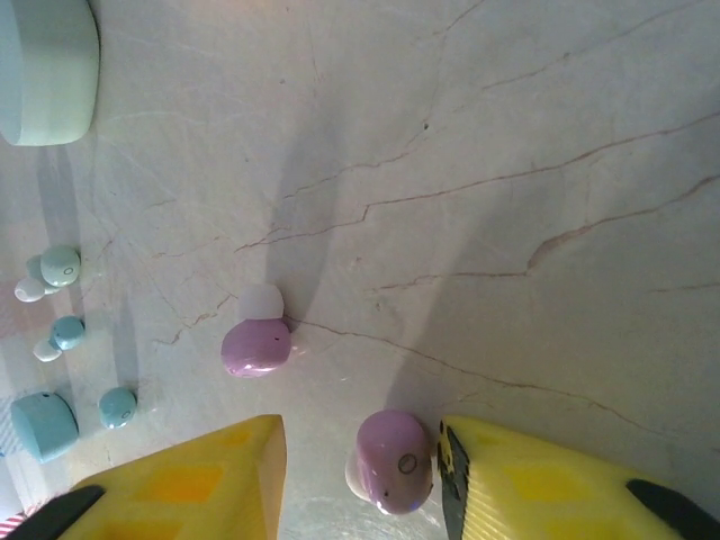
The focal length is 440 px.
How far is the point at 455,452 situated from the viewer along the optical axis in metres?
0.078

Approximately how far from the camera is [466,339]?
84 millimetres

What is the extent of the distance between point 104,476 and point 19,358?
15.65 inches

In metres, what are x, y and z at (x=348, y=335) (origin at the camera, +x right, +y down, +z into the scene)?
(-0.002, 0.015, 0.105)

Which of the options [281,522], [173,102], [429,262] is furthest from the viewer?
[281,522]

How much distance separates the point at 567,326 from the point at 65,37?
0.162m

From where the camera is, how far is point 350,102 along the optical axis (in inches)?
3.45

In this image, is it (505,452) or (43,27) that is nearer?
(505,452)

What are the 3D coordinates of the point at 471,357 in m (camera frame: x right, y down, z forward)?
(0.022, 0.016, 0.084)

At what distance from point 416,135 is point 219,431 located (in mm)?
65

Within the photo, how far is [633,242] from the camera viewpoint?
0.204 feet

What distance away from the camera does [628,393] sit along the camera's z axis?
0.068 metres

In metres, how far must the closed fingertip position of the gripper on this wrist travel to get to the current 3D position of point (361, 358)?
0.018

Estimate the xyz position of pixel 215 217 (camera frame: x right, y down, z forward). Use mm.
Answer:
(-40, -16, 128)

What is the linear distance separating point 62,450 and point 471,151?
0.342 m

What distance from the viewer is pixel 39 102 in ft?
0.466

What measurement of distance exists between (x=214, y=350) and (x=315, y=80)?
0.314ft

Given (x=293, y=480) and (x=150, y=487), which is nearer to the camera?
(x=150, y=487)

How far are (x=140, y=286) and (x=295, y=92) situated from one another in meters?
0.116

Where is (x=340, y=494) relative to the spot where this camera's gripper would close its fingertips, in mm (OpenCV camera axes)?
(-6, 27, 30)

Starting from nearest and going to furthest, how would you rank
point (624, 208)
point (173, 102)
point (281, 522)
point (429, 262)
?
point (624, 208), point (429, 262), point (173, 102), point (281, 522)

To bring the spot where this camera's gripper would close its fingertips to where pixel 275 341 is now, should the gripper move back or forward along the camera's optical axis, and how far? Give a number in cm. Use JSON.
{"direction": "forward", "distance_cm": 1.7}

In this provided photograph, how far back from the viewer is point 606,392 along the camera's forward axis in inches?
2.74

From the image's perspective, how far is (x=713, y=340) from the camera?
0.194ft

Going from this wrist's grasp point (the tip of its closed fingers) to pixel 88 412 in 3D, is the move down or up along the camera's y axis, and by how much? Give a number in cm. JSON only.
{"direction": "down", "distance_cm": 5.3}

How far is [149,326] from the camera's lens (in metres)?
0.179

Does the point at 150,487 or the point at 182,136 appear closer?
the point at 150,487
